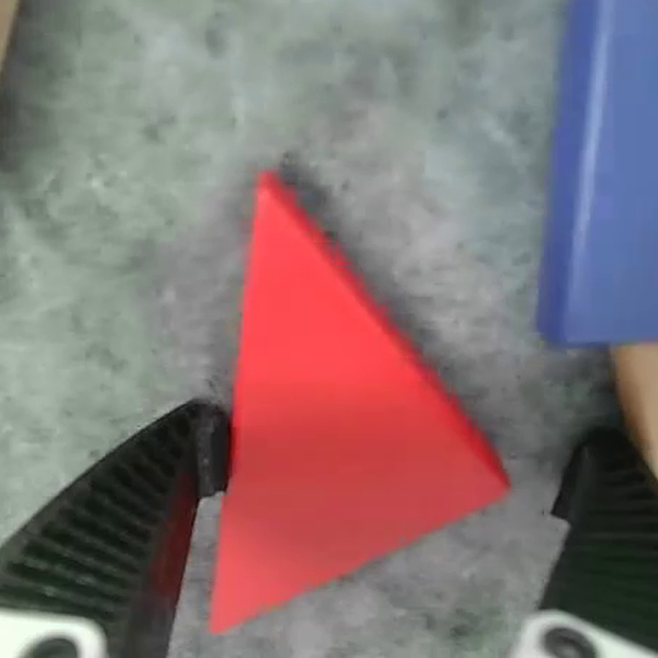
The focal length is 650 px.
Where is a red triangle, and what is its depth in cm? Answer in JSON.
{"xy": [331, 414], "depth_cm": 11.1}
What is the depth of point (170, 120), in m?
0.098
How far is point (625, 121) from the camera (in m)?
0.089
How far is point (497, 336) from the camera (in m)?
0.115
